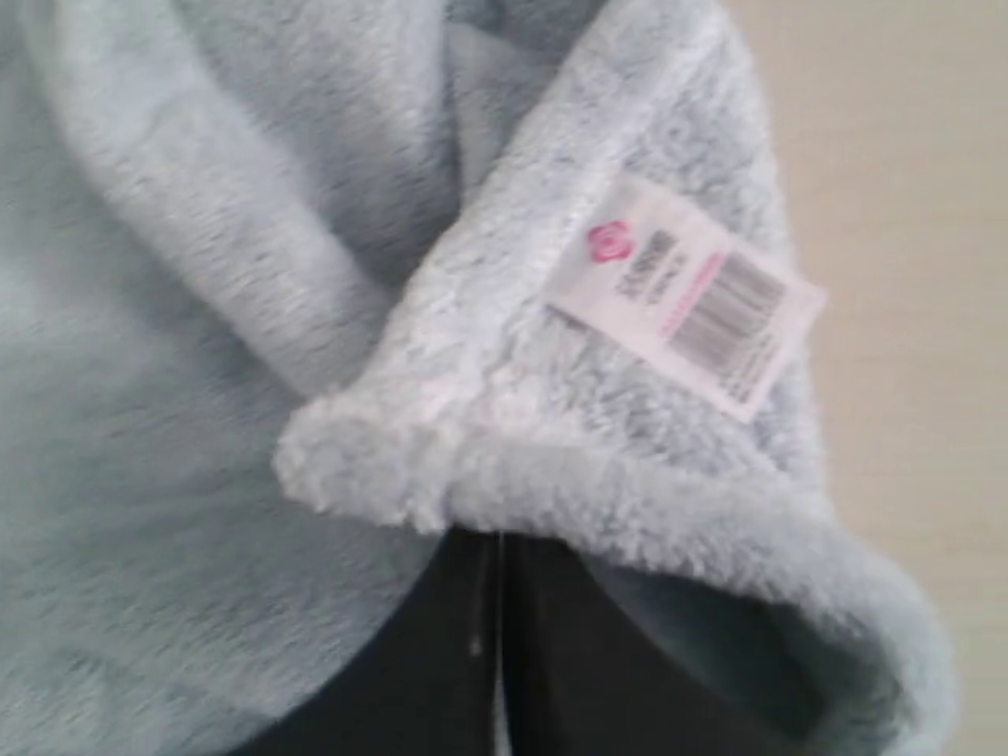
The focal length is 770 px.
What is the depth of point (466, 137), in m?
0.159
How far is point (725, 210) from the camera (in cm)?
14.7
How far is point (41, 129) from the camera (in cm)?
19.8
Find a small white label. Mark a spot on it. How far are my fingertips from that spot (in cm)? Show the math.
Where the fingertips would meet: pixel (497, 552), depth ≈ 12.0 cm
Small white label: pixel (690, 295), depth ≈ 14.2 cm
Forward = object depth − fingertip depth = 14.2 − 12.0 = 2.2 cm
Right of the fingertips ≈ 3.5 cm
Down from the fingertips ≈ -4.1 cm
Distance = √(forward² + right² + down²) = √(2.2² + 3.5² + (-4.1)²) = 5.8 cm
